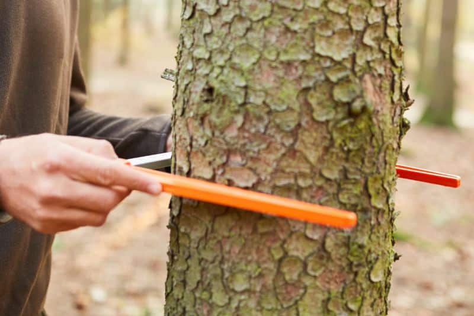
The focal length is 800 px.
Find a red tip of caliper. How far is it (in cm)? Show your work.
Position in the image: (428, 176)
Opposite edges: (396, 170), (460, 182)
Apparent span = √((460 - 396)² + (182 - 170)²) = 65 px
Physical span ≈ 6.8 cm
Depth = focal length · physical span / apparent span = 800 · 6.8 / 65 = 83.7 cm
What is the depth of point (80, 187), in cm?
69.2
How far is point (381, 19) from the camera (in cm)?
76.8
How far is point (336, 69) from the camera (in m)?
0.75
